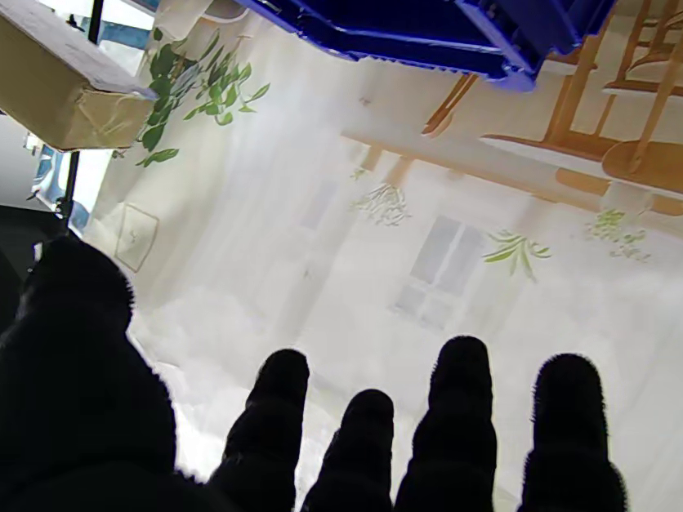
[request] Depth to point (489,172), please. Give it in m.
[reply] 0.621
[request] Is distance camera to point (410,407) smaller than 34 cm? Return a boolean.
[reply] false
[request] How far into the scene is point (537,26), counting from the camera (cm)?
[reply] 22.1
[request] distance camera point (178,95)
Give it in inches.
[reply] 35.8
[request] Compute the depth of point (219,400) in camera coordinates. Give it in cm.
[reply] 76.7
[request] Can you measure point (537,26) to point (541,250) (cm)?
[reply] 38.7
